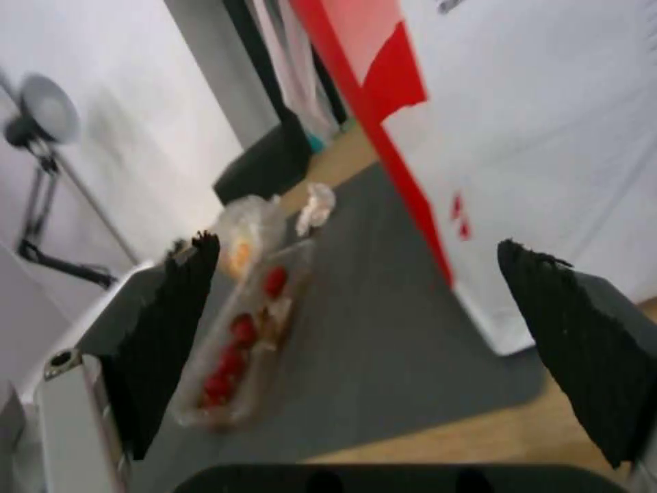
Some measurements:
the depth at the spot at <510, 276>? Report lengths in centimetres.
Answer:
12 centimetres
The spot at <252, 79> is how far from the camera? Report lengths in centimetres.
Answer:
98 centimetres
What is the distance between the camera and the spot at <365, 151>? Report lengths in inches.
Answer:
25 inches
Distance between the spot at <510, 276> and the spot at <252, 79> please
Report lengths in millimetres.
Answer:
989 millimetres
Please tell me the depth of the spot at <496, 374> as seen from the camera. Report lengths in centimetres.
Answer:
22 centimetres
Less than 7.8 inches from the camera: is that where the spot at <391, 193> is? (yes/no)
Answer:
No
